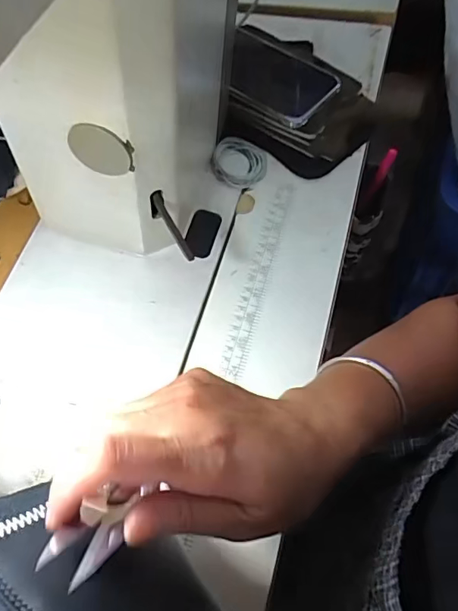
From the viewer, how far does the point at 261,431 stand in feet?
0.783

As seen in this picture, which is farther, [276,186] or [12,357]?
[276,186]

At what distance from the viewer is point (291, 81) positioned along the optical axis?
1.973 feet

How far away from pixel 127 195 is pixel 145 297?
9.6 centimetres

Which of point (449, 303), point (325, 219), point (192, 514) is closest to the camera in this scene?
point (192, 514)

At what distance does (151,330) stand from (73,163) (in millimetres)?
151

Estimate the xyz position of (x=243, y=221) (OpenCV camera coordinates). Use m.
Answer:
(0.014, -0.083, 0.491)

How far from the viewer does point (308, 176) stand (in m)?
0.510

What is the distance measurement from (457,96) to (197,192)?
0.352m

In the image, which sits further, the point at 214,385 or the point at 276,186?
the point at 276,186

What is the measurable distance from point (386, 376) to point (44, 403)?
262 mm

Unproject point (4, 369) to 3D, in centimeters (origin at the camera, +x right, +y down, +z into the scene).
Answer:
(-18.6, 5.3, 40.7)

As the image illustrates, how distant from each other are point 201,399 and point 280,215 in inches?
11.41

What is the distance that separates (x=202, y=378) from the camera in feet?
0.859

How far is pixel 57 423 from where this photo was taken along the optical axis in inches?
15.39

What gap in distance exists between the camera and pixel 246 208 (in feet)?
1.642

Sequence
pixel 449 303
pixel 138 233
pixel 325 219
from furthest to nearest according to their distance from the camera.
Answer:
pixel 325 219, pixel 138 233, pixel 449 303

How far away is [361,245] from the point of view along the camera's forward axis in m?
0.568

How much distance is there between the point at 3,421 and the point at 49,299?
106 mm

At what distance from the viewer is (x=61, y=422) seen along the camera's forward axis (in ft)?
1.286

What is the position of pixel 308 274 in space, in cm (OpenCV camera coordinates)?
(7.3, -2.9, 46.2)

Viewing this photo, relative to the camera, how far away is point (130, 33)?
0.267m

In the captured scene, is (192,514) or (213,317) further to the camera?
(213,317)
